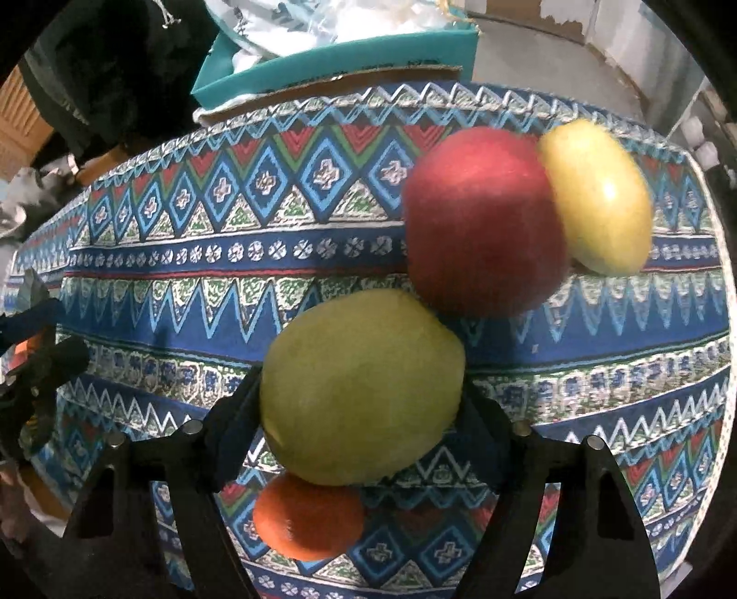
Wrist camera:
**Question:** Let me know whether point (190, 350) is farther from the camera than 6 cm. Yes or no?
**Answer:** Yes.

**Question:** How much farther into the scene does point (303, 273) lie than point (297, 411)?
**Answer:** 6.4 cm farther.

**Question:** Is it the case that point (488, 516) is closer to the camera than point (127, 251)? Yes or no?
**Answer:** Yes.

**Question:** Find which of point (154, 252) and point (421, 429) lies farther from the camera.
**Answer:** Point (154, 252) is the farther one.

**Question:** Could you tell me how far apart point (303, 273) and point (297, 411) really are?
**Answer:** Roughly 8.0 cm.

